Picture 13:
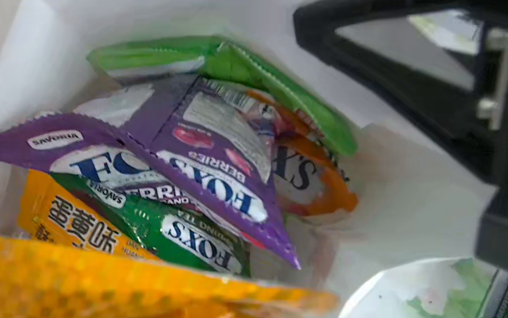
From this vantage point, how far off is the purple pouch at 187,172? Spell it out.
six inches
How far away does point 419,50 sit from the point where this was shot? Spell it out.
six inches
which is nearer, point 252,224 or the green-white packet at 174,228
point 252,224
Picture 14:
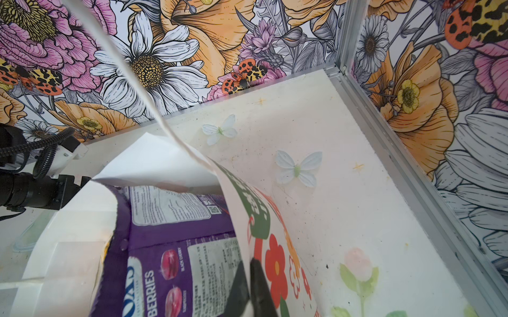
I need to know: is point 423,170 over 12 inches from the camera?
yes
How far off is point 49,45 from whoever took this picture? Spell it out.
seventeen inches
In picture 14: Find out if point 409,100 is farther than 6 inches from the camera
yes
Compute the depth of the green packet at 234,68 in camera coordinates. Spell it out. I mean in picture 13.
ten inches
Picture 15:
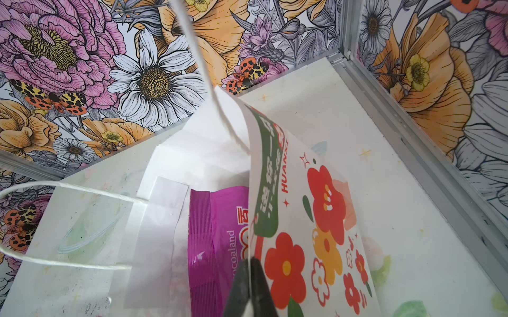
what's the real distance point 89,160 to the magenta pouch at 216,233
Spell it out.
thirty-two inches
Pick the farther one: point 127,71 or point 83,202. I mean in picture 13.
point 127,71
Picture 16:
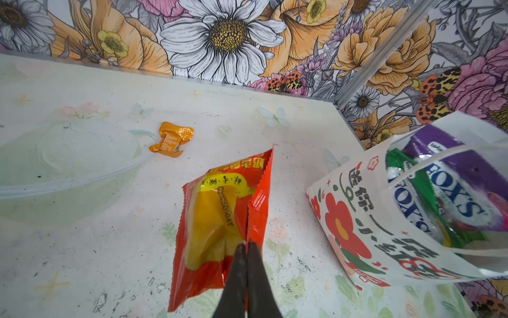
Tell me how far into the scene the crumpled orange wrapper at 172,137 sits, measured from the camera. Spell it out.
fifteen inches
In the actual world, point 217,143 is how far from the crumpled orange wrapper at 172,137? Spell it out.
four inches
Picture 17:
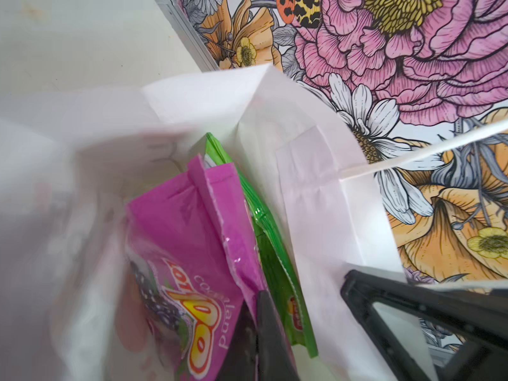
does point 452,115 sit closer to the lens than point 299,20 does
yes
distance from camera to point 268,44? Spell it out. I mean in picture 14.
twenty-one inches
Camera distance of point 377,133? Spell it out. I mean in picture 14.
eighteen inches
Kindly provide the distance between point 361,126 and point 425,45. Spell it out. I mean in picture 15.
six inches
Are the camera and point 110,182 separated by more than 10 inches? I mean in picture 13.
no
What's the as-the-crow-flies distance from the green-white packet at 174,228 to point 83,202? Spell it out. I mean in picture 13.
two inches
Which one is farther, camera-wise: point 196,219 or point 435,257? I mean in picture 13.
point 196,219
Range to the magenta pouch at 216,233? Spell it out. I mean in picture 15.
eight inches
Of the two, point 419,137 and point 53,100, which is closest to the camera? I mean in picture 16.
point 419,137
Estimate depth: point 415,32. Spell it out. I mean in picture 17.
eleven inches
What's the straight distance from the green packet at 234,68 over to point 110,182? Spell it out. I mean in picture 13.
four inches
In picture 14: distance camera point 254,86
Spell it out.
twenty-four inches
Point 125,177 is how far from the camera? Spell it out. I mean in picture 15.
twenty-three inches
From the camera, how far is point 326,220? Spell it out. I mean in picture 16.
thirteen inches
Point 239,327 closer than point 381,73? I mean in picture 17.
yes
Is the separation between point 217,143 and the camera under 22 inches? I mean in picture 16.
yes
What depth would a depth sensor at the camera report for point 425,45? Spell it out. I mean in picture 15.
thirteen inches
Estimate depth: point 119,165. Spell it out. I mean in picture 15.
twenty-five inches
